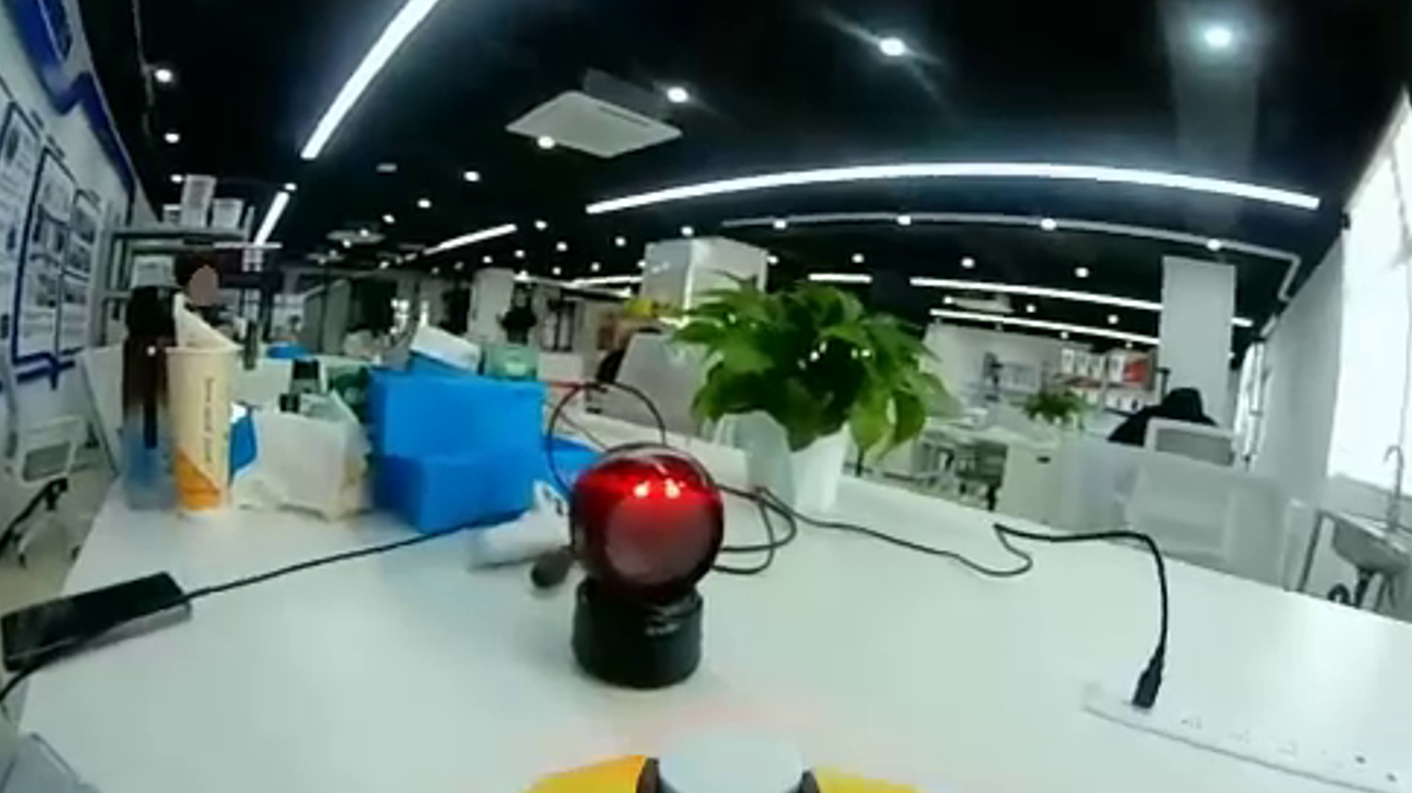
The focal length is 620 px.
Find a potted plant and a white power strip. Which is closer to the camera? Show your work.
Potted plant: at (818, 371), depth ≈ 75.3 cm
White power strip: at (1168, 721), depth ≈ 33.3 cm
Depths: 33.3 < 75.3
Answer: white power strip
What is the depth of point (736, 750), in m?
0.101
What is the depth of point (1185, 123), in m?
2.389
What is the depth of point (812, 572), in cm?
59.8
